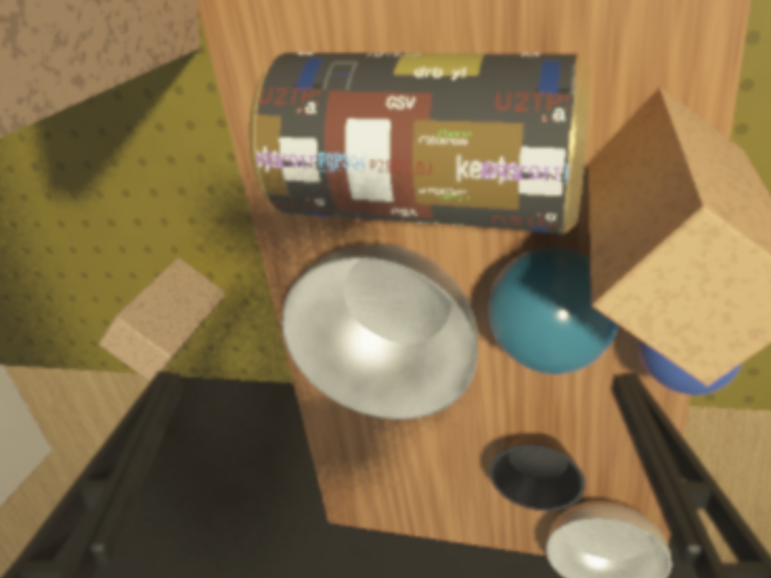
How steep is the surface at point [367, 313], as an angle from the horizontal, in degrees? about 1°
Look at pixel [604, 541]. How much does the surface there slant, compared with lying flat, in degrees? about 0°
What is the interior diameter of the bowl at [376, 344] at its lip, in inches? about 4 inches
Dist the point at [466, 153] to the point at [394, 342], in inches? about 6 inches
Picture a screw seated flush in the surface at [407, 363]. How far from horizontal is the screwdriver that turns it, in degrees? about 39°
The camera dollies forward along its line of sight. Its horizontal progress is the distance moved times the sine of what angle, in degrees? about 37°
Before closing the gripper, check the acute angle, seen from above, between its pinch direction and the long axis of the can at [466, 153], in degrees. about 3°
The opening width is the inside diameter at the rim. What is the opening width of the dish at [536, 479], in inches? about 2 inches
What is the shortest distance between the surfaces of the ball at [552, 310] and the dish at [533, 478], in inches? about 3 inches
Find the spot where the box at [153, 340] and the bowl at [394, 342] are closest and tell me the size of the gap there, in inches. about 2 inches
